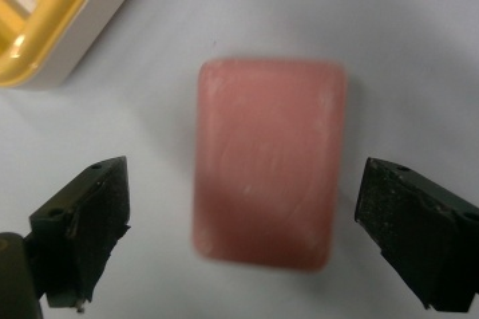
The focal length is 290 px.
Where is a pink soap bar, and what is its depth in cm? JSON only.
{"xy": [272, 101], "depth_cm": 10.0}
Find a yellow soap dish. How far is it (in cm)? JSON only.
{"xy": [16, 43], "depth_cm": 10.3}
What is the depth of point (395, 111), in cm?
12.2
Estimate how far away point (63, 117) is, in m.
0.14
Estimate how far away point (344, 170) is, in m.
0.13
